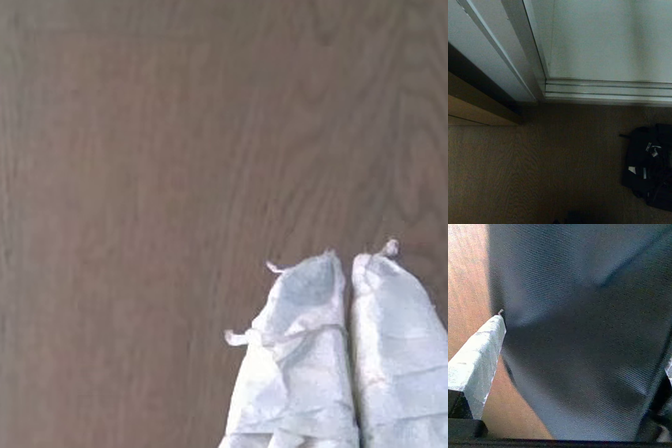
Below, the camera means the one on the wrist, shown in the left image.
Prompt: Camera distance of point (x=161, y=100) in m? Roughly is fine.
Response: 0.62 meters

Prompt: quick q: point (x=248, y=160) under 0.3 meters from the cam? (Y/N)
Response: N

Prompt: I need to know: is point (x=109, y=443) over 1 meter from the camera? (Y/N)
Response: N

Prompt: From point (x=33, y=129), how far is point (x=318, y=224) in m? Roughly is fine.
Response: 0.20 meters

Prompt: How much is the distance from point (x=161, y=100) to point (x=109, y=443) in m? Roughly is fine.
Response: 0.24 meters

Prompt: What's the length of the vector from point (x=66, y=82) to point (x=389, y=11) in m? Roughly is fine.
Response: 0.22 meters

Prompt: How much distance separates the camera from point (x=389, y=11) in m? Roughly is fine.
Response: 0.61 meters

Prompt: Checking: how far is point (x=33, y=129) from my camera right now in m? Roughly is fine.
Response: 0.62 meters

